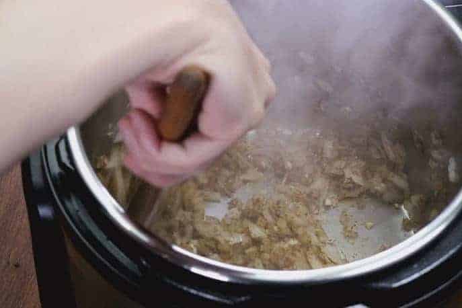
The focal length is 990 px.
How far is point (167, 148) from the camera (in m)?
0.684
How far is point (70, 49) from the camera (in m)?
0.628
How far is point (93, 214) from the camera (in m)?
0.776
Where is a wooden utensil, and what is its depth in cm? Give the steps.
Pixel: (172, 132)
Edges: (137, 222), (198, 67)
Size in the image = √((198 − 137)² + (222 − 67)²) = 167 px
True size ≈ 11.0 cm
Depth = focal length × true size ÷ size in the image = 990 × 11.0 ÷ 167 = 65.2 cm
